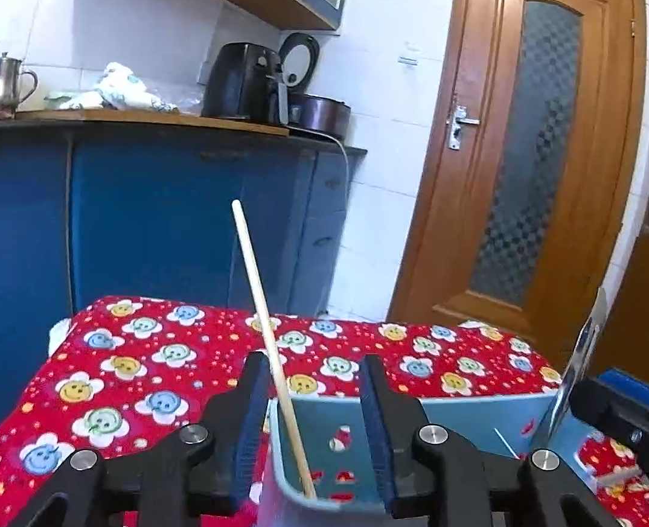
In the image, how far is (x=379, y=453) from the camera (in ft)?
0.265

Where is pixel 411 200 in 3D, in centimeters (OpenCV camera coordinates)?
(35.8, -26.1, 149.5)

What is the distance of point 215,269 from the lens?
897 mm

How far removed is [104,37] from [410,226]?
1.323 m

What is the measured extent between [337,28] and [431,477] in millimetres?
1736

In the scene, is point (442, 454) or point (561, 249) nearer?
point (442, 454)

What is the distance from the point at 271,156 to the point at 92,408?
83.8 centimetres

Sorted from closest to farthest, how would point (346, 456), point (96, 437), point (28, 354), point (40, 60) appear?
point (346, 456), point (96, 437), point (28, 354), point (40, 60)

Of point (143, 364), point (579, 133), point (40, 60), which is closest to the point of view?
point (143, 364)

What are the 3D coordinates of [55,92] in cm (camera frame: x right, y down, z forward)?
(-73.5, -47.3, 74.8)

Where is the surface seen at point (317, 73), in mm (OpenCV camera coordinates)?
(-27, -854, 1523)

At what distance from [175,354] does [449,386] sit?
0.886 ft

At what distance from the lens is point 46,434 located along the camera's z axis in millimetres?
183

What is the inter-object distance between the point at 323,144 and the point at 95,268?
2.768ft

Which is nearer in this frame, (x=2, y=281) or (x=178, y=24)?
(x=2, y=281)

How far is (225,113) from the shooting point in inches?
42.70

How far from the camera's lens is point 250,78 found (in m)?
1.051

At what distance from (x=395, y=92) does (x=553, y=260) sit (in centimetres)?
94.1

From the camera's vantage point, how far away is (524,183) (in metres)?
1.277

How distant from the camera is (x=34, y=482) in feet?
0.478

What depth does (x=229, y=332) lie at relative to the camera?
377mm

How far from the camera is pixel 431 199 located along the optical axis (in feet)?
4.713

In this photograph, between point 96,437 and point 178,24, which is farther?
point 178,24
